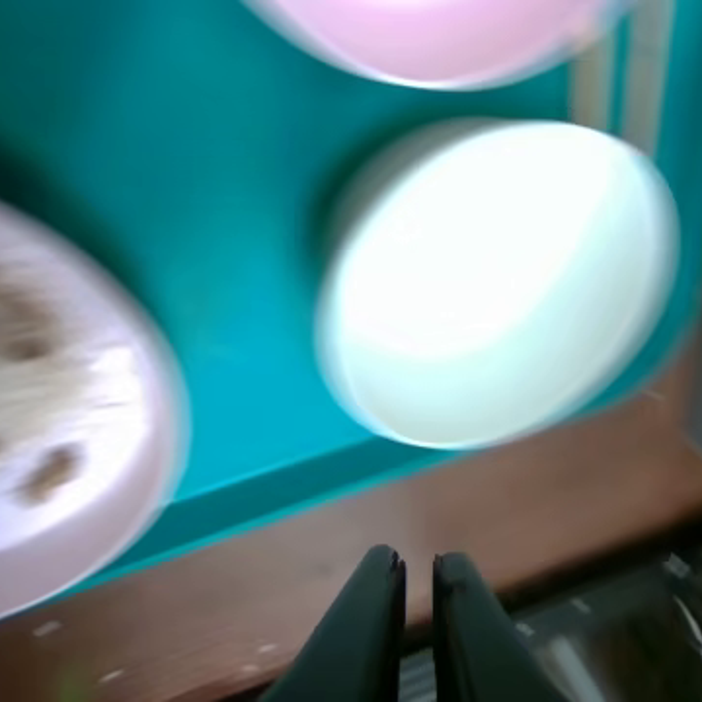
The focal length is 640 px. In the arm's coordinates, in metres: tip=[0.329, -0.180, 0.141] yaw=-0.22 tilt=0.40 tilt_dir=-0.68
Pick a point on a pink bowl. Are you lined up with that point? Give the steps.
Pink bowl: pixel (447, 45)
Spot straight below the gripper: (264, 209)
Gap right in the image ≈ 0.046 m
Gap up in the image ≈ 0.053 m
Image right, in the arm's axes = (cos(yaw), sin(yaw)) = (cos(-0.22), sin(-0.22)) = (0.976, -0.218)
Image up, in the arm's axes = (-sin(yaw), cos(yaw)) = (0.218, 0.976)
Move = gap right * image right + gap up * image up = 0.046 * (0.976, -0.218) + 0.053 * (0.218, 0.976) = (0.056, 0.042) m
Target = tip + move = (0.329, -0.180) + (0.056, 0.042) = (0.385, -0.138) m
Distance to move = sqrt(0.056^2 + 0.042^2) = 0.070 m
Lined up (within 0.02 m)? 0.070 >= 0.02, so no
